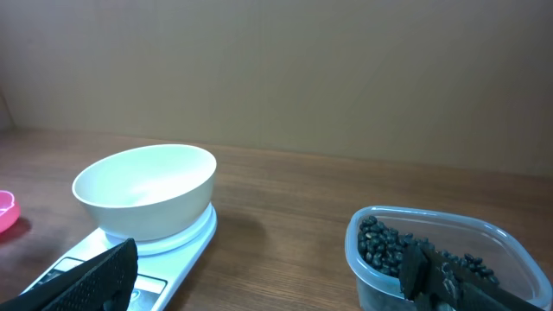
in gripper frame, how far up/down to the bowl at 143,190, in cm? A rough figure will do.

down by 14

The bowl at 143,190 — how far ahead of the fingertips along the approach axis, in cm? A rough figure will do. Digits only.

27

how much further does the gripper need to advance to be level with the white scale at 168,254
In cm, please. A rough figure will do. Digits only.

17

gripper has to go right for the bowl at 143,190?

no

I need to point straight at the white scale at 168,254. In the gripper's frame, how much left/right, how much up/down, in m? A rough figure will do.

left by 0.12 / down by 0.17

